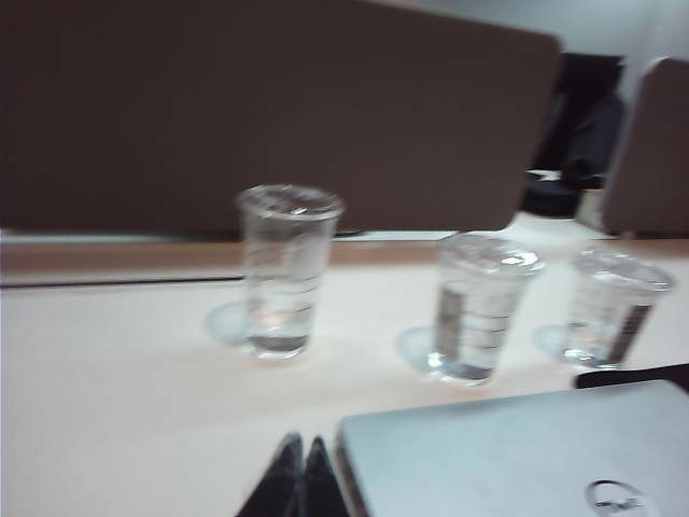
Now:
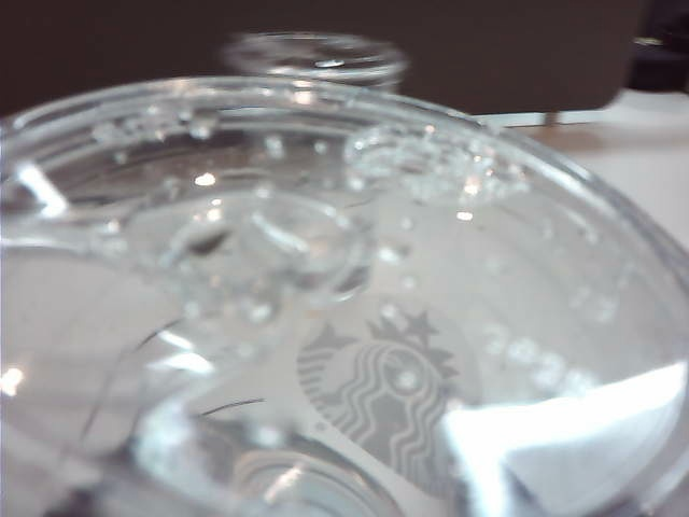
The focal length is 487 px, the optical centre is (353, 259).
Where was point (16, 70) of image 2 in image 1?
[72, 180]
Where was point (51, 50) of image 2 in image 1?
[101, 168]
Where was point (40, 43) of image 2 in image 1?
[94, 163]
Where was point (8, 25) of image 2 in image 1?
[72, 149]
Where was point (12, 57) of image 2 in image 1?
[71, 171]
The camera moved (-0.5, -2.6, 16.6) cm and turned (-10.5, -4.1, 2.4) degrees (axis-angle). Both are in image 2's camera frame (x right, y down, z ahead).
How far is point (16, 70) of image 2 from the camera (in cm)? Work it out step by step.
Same point in image 1: (72, 180)
Lens distortion: small
Without the rotation = (72, 180) rotated by (10.5, 4.1, -2.4) degrees = (101, 101)
Disparity in x = 101 − 16 = 85 px
Pixels from centre = 101 − 353 = -252 px
Depth = (focal length × move right − pixels from centre × move ahead) ÷ disparity = (487 × (-0.5) − (-252) × 16.6) ÷ 85 = (-243.5 − (-4183.2)) ÷ 85 = 3939.7 ÷ 85 = 46.3 cm
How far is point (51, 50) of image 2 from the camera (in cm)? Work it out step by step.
Same point in image 1: (101, 168)
Lens distortion: small
Without the rotation = (101, 168) rotated by (10.5, 4.1, -2.4) degrees = (127, 87)
Disparity in x = 127 − 51 = 76 px
Pixels from centre = 127 − 353 = -226 px
Depth = (focal length × move right − pixels from centre × move ahead) ÷ disparity = (487 × (-0.5) − (-226) × 16.6) ÷ 76 = (-243.5 − (-3751.6)) ÷ 76 = 3508.1 ÷ 76 = 46.2 cm
